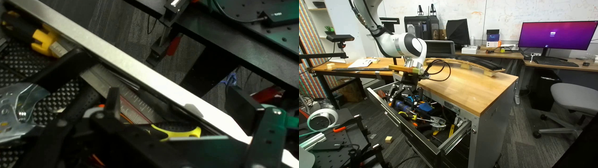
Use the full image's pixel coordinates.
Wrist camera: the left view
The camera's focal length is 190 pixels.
What's the depth of the spot at pixel <170, 117> in this frame?
Answer:
10.5 inches
From the camera, how far is the spot at pixel <98, 70>?
Answer:
11.1 inches
how far away is the spot at pixel <142, 67> from the camera in this shot
Answer:
10.5 inches
Which is more close to camera, the spot at pixel <129, 85> or the spot at pixel <184, 6>?
Answer:
the spot at pixel <129, 85>
